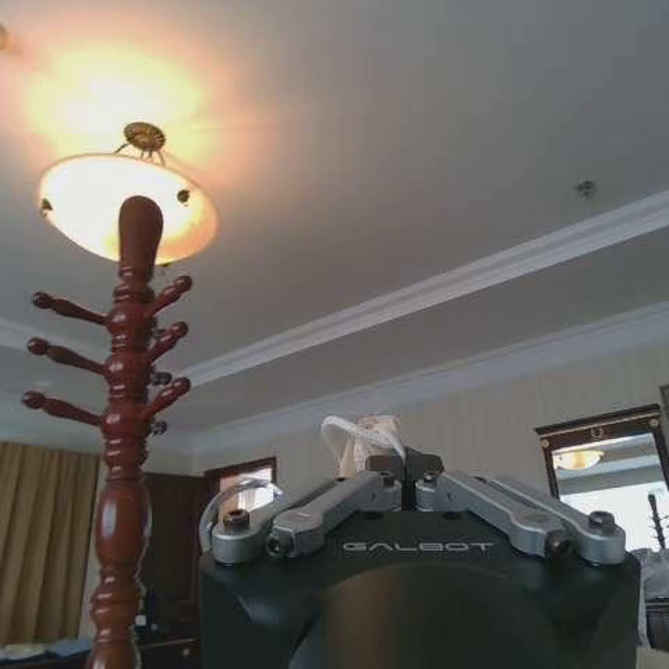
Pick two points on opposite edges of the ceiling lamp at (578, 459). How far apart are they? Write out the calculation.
Real size: about 28.0 cm
Edge pixels: (553, 462), (601, 458)
Size in pixels = sqrt((601 - 553)^2 + (462 - 458)^2) = 48 px
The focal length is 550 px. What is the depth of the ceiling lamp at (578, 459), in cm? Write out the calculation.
Distance = focal length * real size / size in pixels = 550 * 28.0 / 48 = 320.8 cm
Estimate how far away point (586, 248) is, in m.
2.72
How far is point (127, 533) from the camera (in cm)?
84.5
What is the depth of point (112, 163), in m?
1.59
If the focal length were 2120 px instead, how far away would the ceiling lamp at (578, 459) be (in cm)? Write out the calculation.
Distance = focal length * real size / size in pixels = 2120 * 28.0 / 48 = 1236.7 cm
